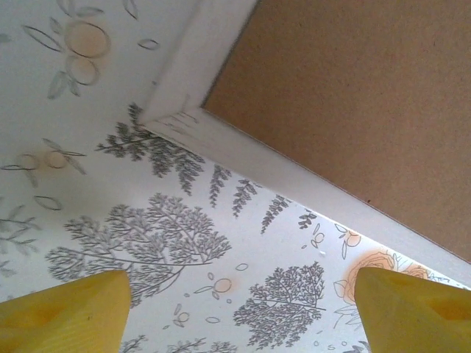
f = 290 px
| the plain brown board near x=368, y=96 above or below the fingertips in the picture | above |
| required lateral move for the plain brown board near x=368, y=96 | right |
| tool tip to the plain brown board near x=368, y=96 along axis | 6.8 cm |
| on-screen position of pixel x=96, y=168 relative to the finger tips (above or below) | above |
